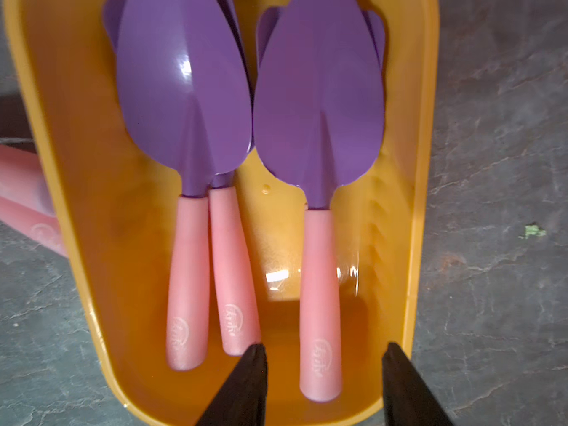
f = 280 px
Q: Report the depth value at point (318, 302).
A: around 16.4 cm
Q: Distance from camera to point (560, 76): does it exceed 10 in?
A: no
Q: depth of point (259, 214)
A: around 19.9 cm
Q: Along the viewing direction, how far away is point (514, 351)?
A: around 22.5 cm
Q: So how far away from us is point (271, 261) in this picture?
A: around 20.9 cm
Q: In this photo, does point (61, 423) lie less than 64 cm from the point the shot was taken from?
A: yes
